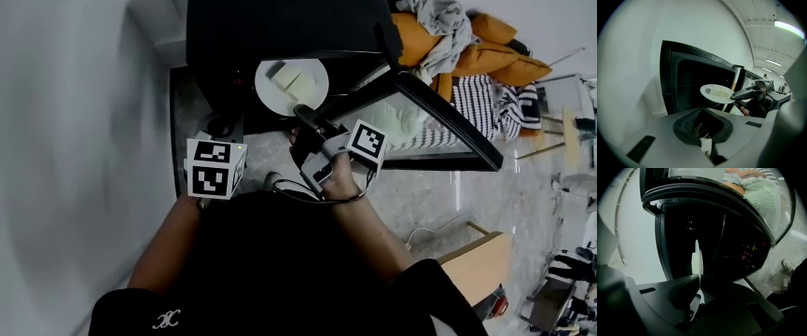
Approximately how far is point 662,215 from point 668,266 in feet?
0.511

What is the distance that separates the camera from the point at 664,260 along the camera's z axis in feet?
0.455

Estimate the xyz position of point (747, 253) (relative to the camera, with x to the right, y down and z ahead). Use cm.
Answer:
(51.7, 2.4, 44.0)

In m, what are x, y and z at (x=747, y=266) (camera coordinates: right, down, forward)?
(0.454, 0.153, 0.382)

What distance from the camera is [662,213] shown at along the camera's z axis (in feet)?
0.295

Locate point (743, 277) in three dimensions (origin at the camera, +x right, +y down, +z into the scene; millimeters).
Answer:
(321, 199, 289)

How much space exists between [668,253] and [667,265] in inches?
1.71

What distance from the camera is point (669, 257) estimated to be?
145 millimetres

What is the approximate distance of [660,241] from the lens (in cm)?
11.7

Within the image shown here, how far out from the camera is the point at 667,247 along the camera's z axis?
130 millimetres

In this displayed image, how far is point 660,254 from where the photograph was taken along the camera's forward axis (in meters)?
0.129

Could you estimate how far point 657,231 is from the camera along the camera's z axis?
104 mm

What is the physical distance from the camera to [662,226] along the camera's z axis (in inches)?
4.05

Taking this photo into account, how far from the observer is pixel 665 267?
0.487 ft
